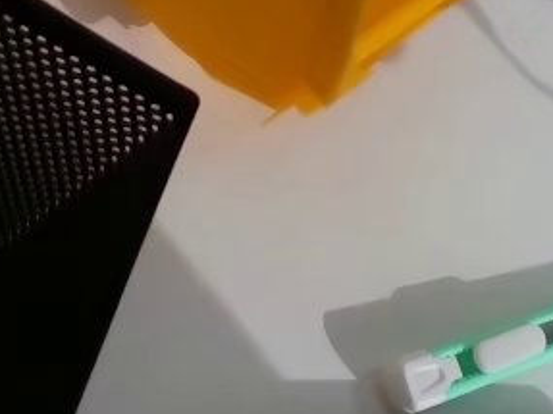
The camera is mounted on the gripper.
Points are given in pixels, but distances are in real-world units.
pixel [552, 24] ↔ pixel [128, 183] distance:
252 mm
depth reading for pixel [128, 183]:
207 mm
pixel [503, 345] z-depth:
344 mm
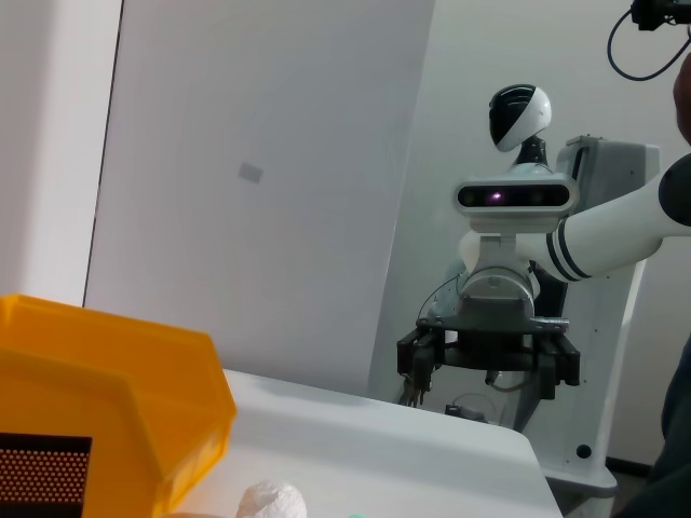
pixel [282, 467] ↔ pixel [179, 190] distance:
415 mm
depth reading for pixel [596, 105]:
2502 mm
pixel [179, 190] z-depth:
862 mm
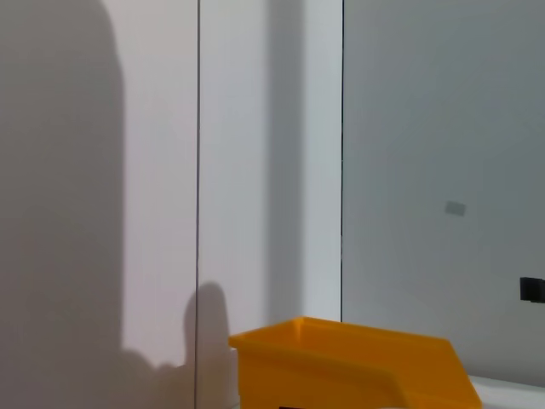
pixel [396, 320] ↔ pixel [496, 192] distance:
270 mm
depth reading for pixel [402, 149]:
876 mm
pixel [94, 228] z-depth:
474 mm
